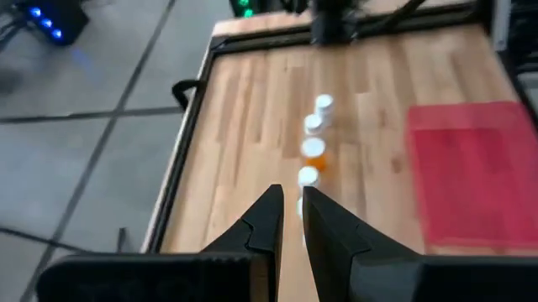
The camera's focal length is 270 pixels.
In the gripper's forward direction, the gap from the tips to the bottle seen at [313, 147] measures 40 cm.
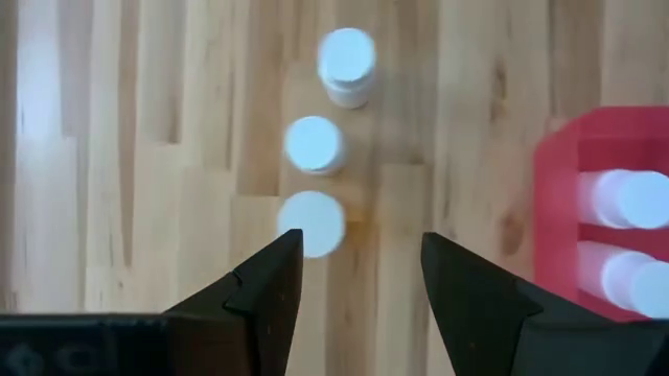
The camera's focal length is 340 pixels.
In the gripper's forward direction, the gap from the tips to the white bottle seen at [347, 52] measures 14 cm.
